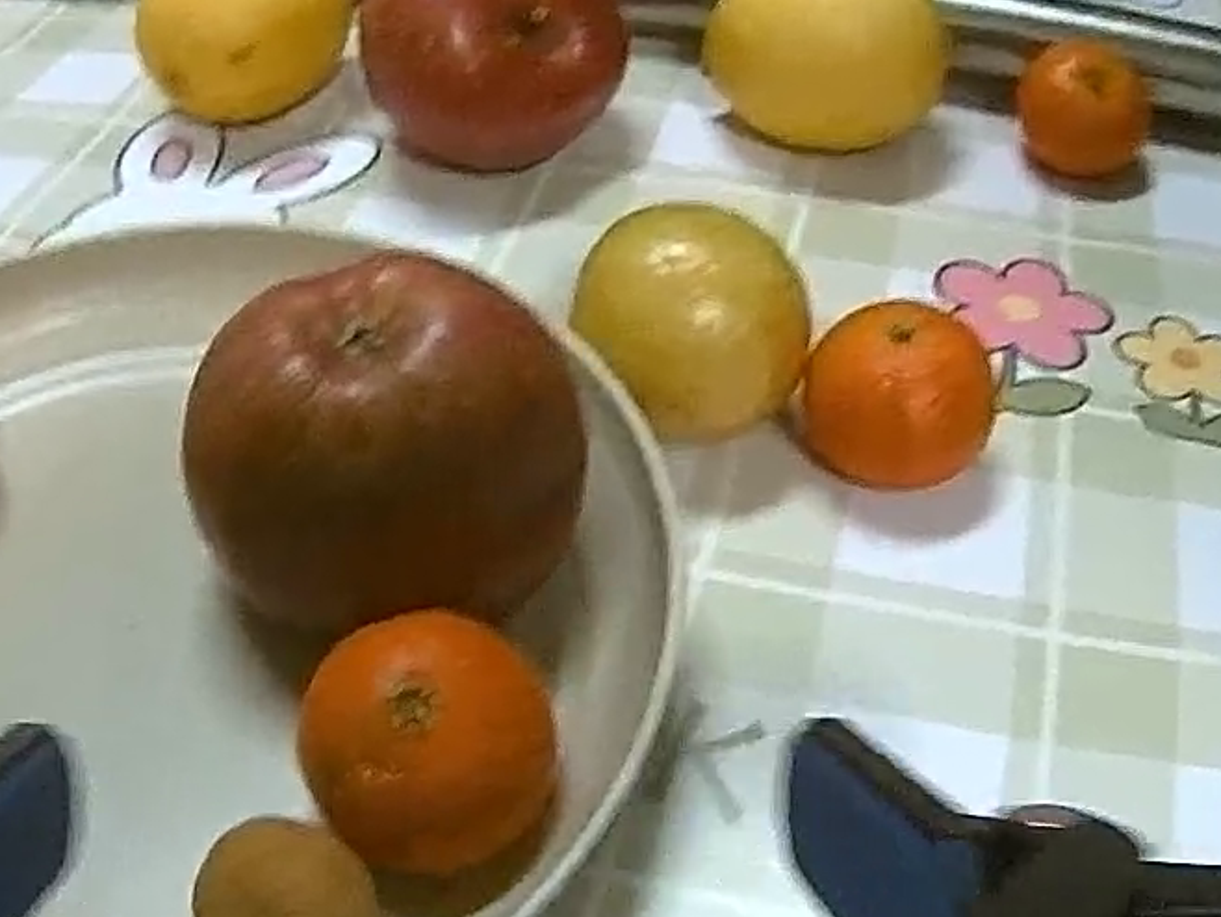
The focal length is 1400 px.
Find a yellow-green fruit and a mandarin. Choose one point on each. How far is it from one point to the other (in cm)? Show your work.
Yellow-green fruit: at (691, 320), depth ≈ 25.6 cm
Mandarin: at (899, 394), depth ≈ 24.8 cm
Offset across the image ≈ 4.0 cm
Depth offset = 25.6 - 24.8 = 0.8 cm
Total distance = √(offset across the image² + depth offset²) = √(4.0² + 0.8²) = 4.1 cm
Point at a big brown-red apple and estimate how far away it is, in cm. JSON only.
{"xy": [385, 444], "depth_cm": 20.5}
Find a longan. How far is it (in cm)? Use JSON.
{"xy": [286, 914], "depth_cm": 17.2}
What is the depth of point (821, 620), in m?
0.24
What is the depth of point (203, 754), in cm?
22.4
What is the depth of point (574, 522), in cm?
22.4
